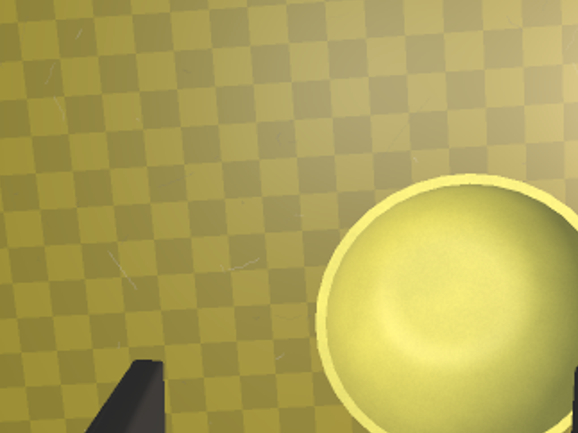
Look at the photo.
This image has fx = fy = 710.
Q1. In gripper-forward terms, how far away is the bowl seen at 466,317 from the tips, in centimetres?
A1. It's 7.6 cm.

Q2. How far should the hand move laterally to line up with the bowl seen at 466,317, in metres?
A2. 0.037 m to the right, roughly.

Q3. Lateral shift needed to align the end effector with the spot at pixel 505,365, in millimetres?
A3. 50 mm to the right, roughly.

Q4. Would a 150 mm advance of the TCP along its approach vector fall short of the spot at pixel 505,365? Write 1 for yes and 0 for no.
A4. 0

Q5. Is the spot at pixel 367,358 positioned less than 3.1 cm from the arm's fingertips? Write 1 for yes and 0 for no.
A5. 0

